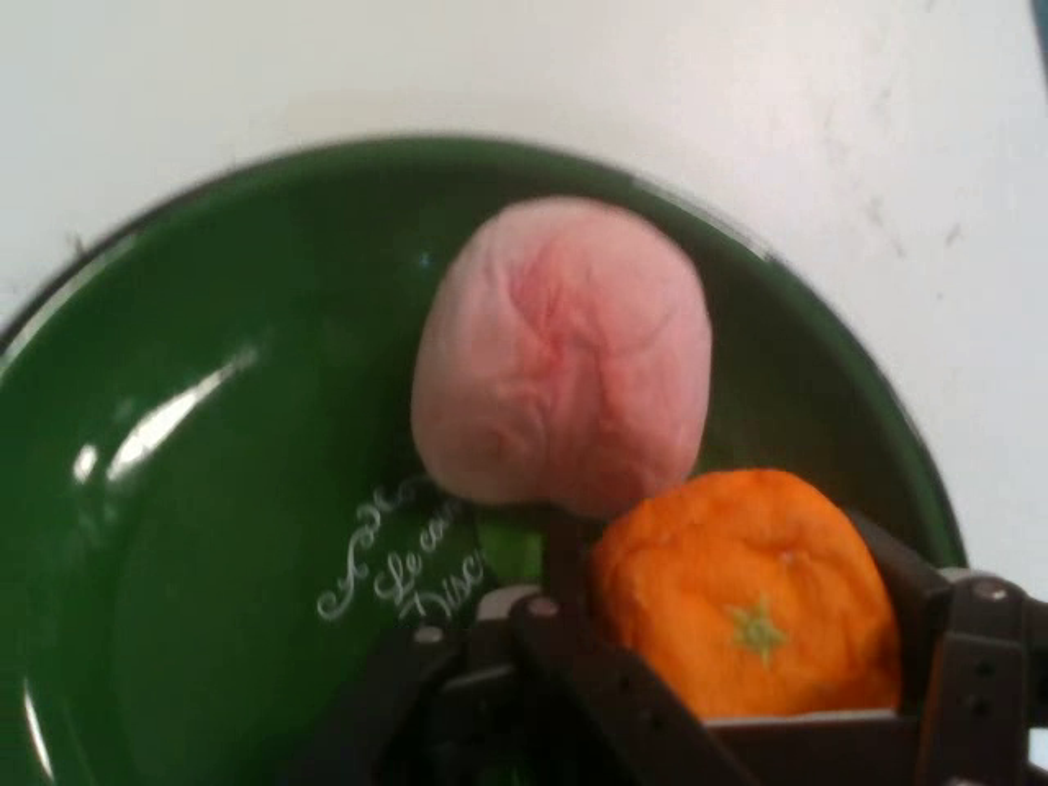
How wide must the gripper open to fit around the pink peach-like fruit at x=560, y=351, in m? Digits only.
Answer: 0.063
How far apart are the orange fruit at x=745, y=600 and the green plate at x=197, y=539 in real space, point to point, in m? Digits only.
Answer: 0.135
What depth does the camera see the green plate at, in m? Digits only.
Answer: 0.229
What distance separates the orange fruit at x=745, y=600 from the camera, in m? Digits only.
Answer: 0.148
